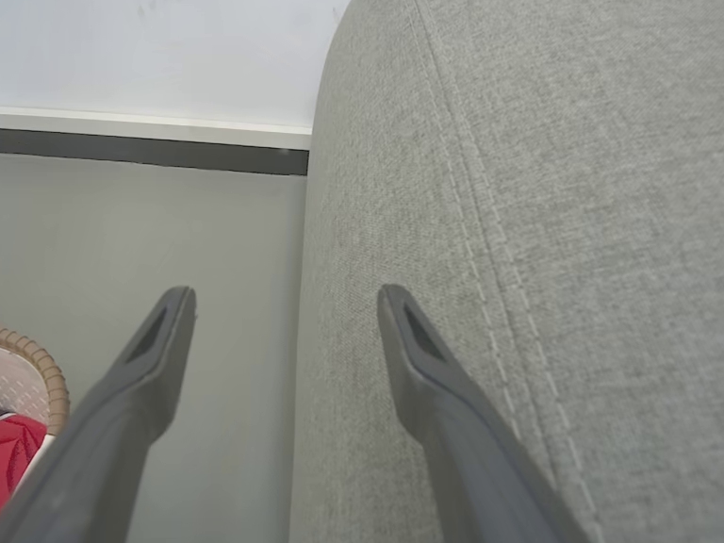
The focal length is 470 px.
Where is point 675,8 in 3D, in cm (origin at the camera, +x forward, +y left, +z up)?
(15.8, -10.0, 8.4)

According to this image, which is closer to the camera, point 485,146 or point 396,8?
point 485,146

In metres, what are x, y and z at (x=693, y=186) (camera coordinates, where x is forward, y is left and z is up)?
(0.109, -0.072, 0.018)

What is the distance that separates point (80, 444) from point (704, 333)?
0.352 ft

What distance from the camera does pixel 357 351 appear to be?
0.137 metres

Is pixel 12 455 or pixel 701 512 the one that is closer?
pixel 701 512

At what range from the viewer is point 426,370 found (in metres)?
0.084

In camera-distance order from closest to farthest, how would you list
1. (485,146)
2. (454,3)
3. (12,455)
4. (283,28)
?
(485,146), (454,3), (12,455), (283,28)

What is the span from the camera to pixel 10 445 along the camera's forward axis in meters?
0.300

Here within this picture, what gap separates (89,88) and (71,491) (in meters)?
0.579

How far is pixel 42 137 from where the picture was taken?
540 millimetres

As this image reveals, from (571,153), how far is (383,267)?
57 mm

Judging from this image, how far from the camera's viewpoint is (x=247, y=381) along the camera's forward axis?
1.360ft

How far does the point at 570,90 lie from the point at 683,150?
35 millimetres

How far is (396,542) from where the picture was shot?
96 millimetres

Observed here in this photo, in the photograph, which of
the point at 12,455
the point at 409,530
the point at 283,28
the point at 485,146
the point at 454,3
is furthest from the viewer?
the point at 283,28

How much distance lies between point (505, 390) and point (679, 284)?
38 millimetres

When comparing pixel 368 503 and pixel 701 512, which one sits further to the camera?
pixel 368 503

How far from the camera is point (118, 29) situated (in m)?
0.458

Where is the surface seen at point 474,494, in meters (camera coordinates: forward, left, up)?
(0.065, -0.015, -0.031)

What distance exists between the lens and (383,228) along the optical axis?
15.1cm

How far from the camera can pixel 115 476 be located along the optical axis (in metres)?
0.065

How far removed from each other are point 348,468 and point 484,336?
5.1 centimetres
